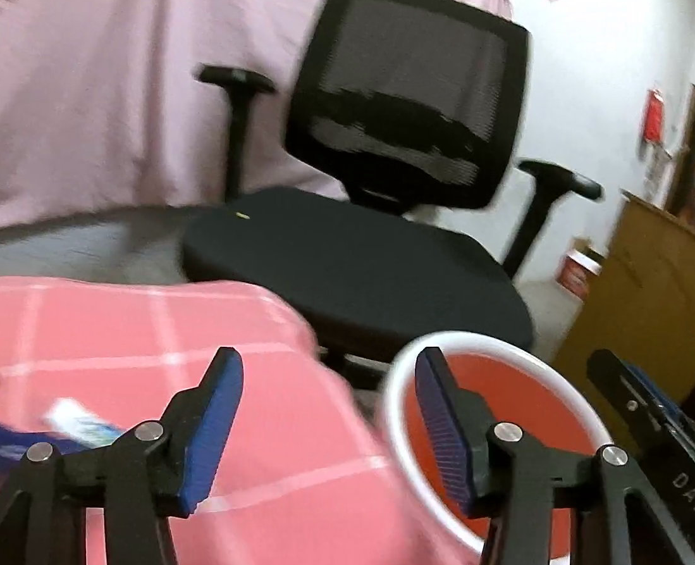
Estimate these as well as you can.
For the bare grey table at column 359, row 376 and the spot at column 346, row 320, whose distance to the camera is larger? not in frame
the depth at the wall at column 597, row 51 in mm? 1450 mm
From where this photo was taken, how far away is the spot at column 207, row 238 in mm? 464 mm
Range to the spot at column 213, row 351 in mm? 252 mm
